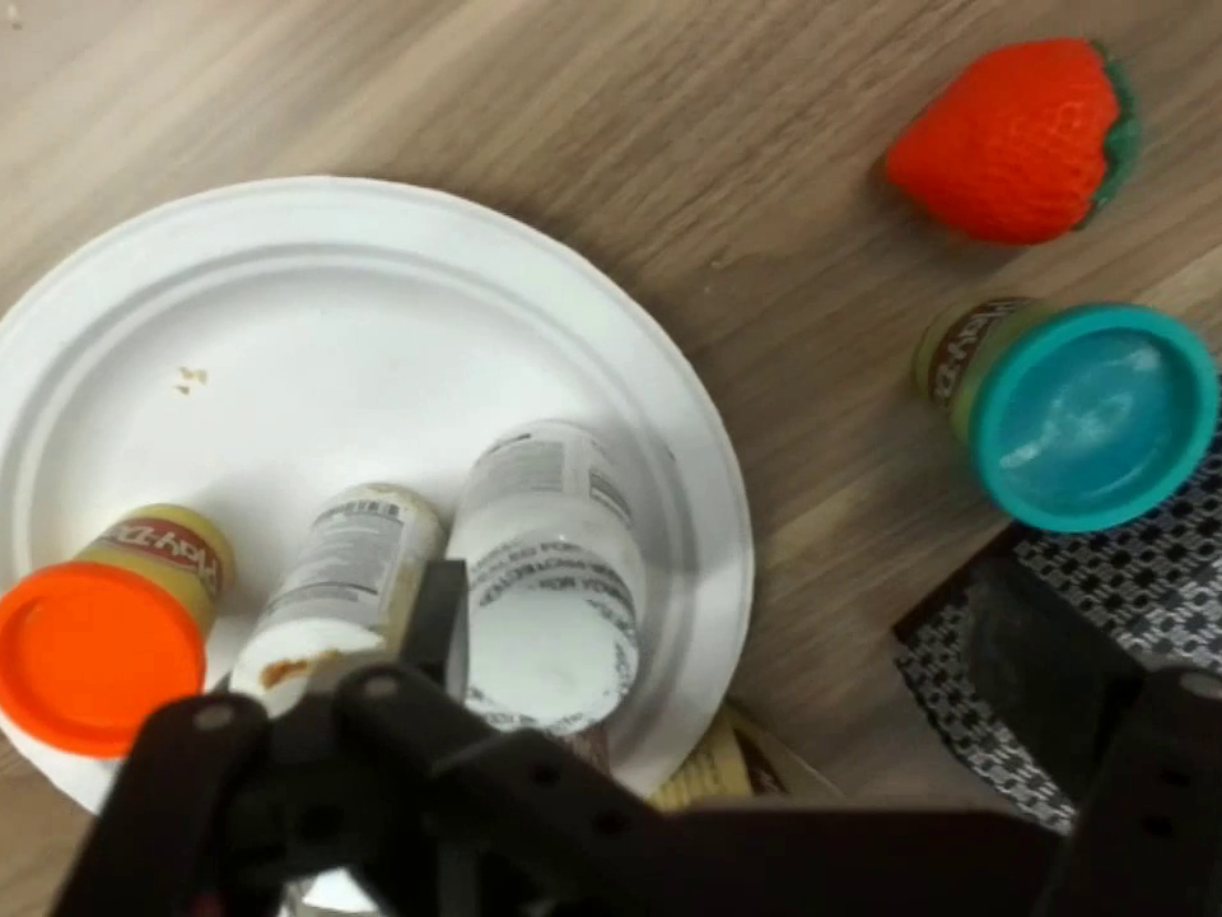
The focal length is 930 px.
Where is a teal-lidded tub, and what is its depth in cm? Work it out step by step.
Location: (1077, 414)
Endpoints: (1060, 531), (1070, 307)
Span in the image = √((1070 − 1060)² + (531 − 307)²) = 224 px
Real span ≈ 5.0 cm
Distance from the camera = focal length × real span / span in the image = 930 × 5.0 / 224 = 20.8 cm
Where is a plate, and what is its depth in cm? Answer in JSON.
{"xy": [336, 345], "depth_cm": 24.8}
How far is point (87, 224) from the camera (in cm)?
23.7
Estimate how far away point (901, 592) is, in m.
0.28
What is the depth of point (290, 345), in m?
0.25
